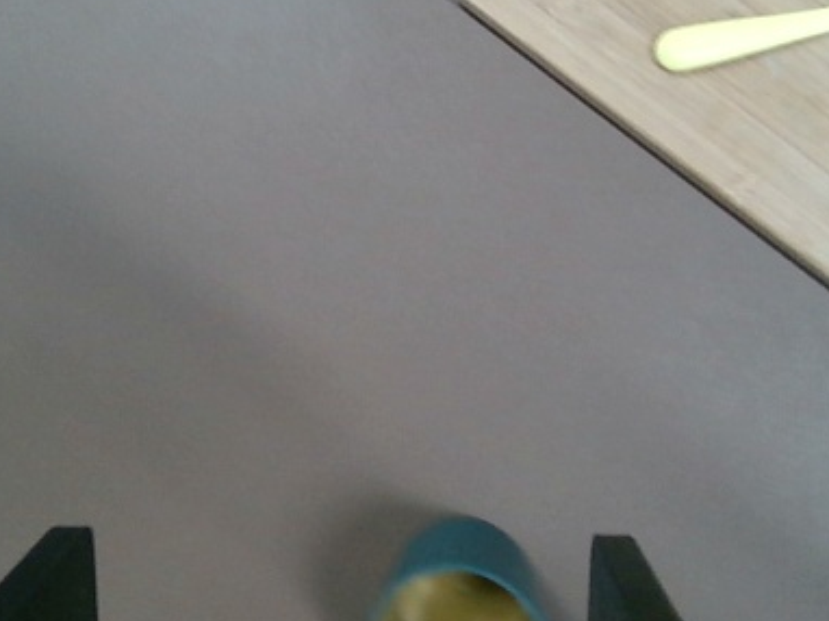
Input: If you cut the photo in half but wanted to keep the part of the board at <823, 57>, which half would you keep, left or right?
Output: right
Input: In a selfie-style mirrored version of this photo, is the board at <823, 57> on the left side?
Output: yes
